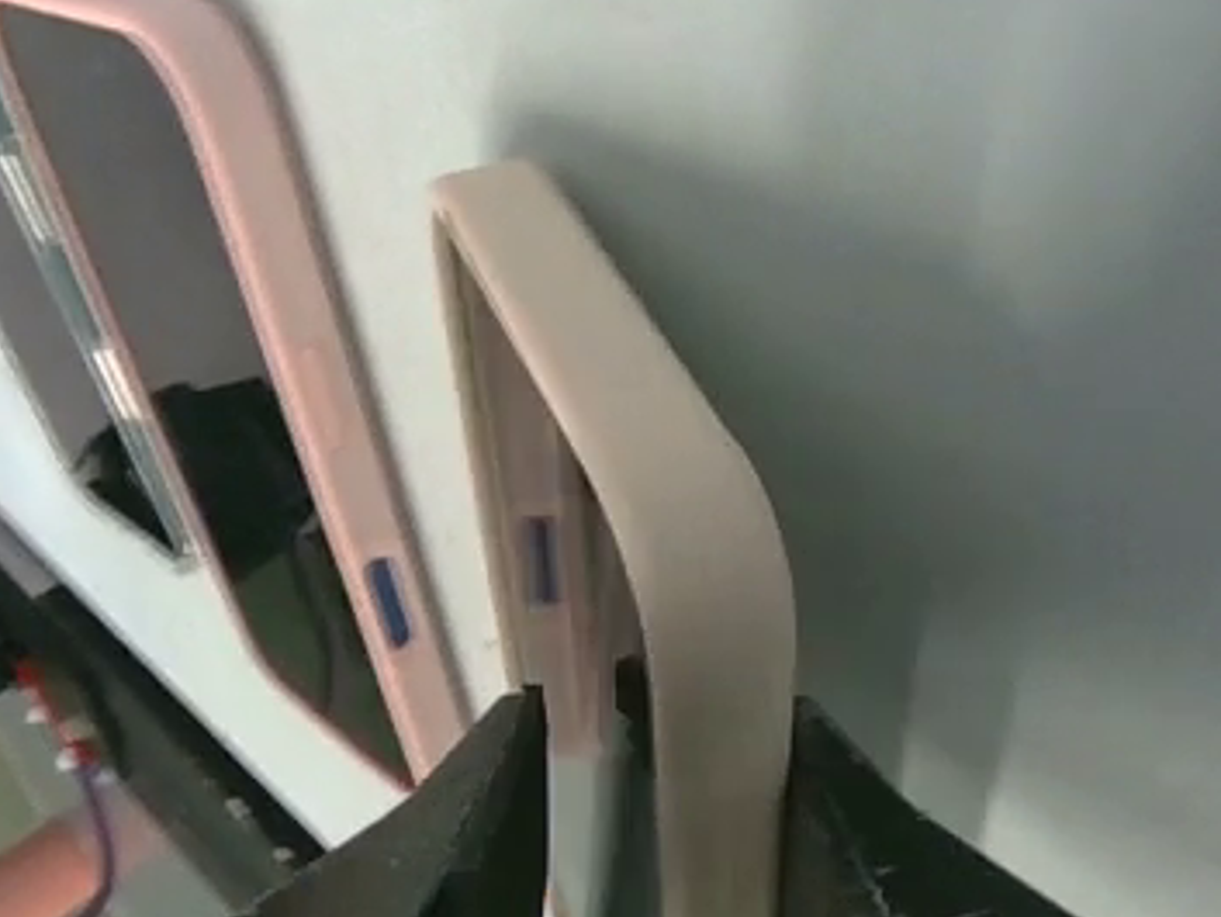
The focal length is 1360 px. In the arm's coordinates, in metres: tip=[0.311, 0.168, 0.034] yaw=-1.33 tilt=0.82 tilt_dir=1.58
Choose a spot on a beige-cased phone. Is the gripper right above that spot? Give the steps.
Beige-cased phone: pixel (655, 562)
Where the gripper would land: (786, 626)
Gap right in the image ≈ 0.015 m (measured in the arm's xy plane; from this camera angle, the point appears left of the landing spot)
Gap up in the image ≈ 0.041 m
Image right, in the arm's axes = (cos(yaw), sin(yaw)) = (cos(-1.33), sin(-1.33)) = (0.238, -0.971)
Image up, in the arm's axes = (-sin(yaw), cos(yaw)) = (0.971, 0.238)
Move = gap right × image right + gap up × image up = 0.015 × (0.238, -0.971) + 0.041 × (0.971, 0.238) = (0.043, -0.005) m
Target = tip + move = (0.311, 0.168) + (0.043, -0.005) = (0.354, 0.163) m
Distance to move = √(0.043² + (-0.005)²) = 0.043 m
Lined up (within 0.02 m)? 0.043 ≥ 0.02, so no
